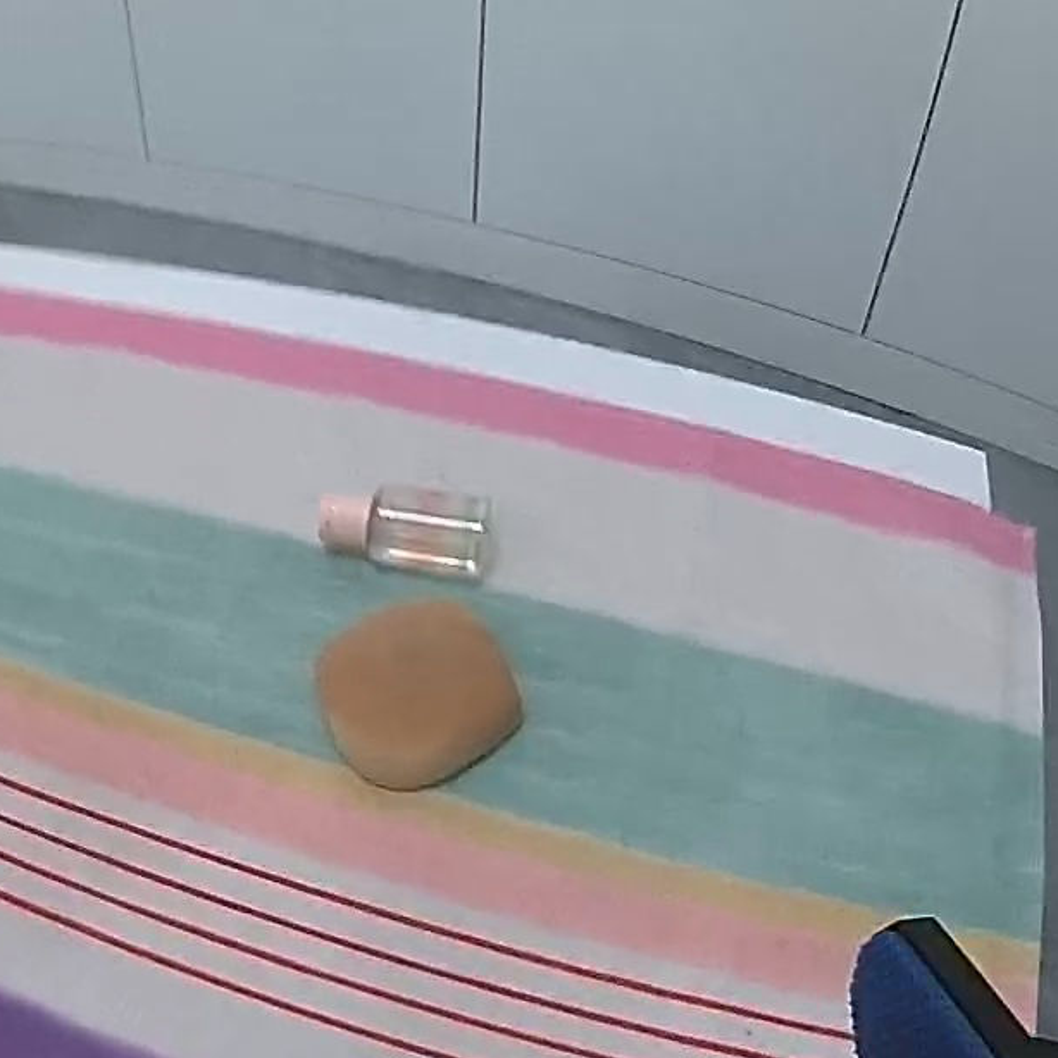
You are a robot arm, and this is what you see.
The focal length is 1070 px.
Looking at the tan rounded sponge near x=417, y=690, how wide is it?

6.2 cm.

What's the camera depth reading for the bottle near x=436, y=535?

37.5 cm.

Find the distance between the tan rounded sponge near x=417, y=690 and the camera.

34.0 cm.

